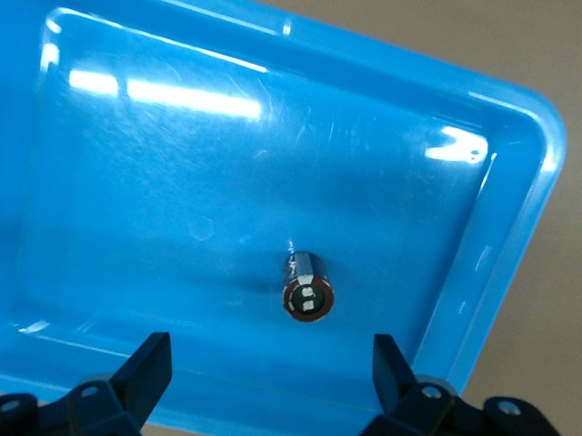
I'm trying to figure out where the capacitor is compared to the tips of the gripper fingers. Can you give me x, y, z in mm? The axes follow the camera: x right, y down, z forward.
(18, -22, 38)
